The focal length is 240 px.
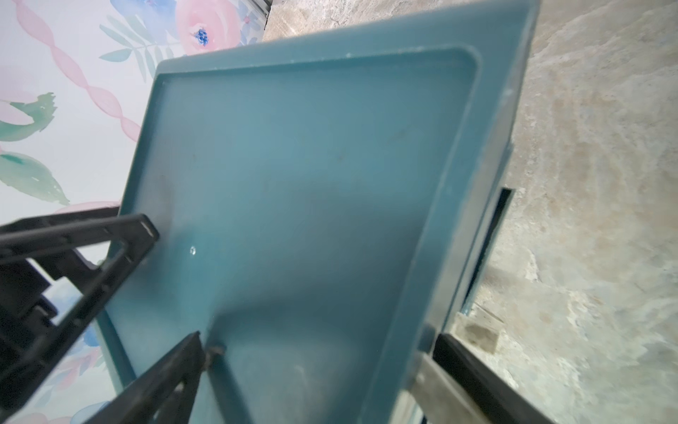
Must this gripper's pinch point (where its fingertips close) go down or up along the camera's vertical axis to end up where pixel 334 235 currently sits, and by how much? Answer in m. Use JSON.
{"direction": "up", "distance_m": 0.044}

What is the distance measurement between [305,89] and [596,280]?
10.30 inches

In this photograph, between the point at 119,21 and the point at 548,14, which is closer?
the point at 548,14

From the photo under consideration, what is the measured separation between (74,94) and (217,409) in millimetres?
494

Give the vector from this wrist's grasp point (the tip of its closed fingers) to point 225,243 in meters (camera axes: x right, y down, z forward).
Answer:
(-0.042, -0.038, 0.004)

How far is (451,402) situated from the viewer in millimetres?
64

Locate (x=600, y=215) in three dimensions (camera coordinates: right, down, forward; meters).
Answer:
(0.223, 0.003, 0.191)

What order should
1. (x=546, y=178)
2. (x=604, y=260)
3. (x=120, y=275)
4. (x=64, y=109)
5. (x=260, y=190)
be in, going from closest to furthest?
(x=260, y=190) → (x=120, y=275) → (x=604, y=260) → (x=546, y=178) → (x=64, y=109)

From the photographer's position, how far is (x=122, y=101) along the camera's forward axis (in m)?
0.405

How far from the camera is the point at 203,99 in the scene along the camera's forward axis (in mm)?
122

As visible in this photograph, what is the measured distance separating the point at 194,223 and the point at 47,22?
460mm

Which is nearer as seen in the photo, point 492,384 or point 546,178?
point 492,384

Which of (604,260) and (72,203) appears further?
(72,203)

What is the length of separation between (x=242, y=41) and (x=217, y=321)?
0.602m

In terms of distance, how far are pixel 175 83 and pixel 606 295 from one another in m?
0.339

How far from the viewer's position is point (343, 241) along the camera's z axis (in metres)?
0.069

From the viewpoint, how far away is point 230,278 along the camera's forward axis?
0.317 feet

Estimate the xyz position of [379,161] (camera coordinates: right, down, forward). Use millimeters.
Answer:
(15, -13, 63)

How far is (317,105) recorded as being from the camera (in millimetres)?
76

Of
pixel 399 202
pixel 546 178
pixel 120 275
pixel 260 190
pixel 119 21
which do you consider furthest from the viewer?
pixel 119 21

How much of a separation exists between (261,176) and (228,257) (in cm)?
3.5

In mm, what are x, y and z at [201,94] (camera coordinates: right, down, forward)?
(-64, -57, 124)

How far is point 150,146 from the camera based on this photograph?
0.153 m

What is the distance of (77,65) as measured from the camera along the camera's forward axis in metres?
0.357

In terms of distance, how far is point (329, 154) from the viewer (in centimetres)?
7.2

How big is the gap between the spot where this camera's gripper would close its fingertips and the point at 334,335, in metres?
0.030

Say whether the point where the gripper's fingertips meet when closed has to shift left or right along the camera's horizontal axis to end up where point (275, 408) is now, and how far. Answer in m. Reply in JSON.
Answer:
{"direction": "left", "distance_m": 0.017}
